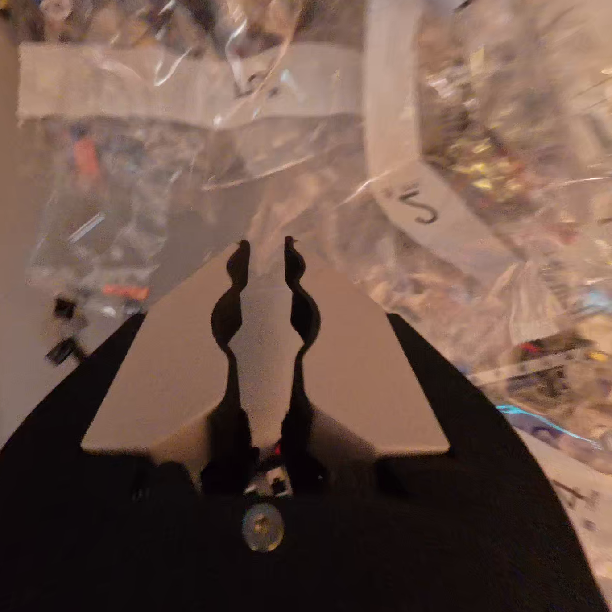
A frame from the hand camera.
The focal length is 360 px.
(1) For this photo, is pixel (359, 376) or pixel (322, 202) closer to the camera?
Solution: Pixel (359, 376)
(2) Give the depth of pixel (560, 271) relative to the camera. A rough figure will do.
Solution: 23 cm
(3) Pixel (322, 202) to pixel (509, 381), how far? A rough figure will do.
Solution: 16 cm
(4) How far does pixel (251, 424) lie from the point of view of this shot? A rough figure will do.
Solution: 22 cm
